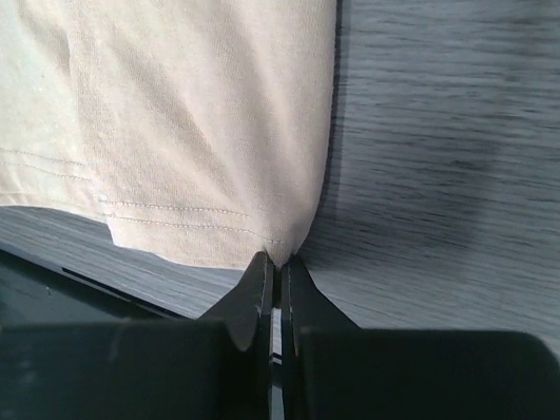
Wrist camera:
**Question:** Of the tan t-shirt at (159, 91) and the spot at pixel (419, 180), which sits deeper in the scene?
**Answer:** Between the spot at pixel (419, 180) and the tan t-shirt at (159, 91), the one that lies farther from the camera is the tan t-shirt at (159, 91).

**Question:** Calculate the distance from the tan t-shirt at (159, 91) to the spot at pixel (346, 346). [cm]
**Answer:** The actual distance between the tan t-shirt at (159, 91) and the spot at pixel (346, 346) is close to 12.9 cm.

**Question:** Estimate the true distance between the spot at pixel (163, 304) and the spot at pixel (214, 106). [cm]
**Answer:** The spot at pixel (163, 304) and the spot at pixel (214, 106) sit about 11.6 cm from each other.

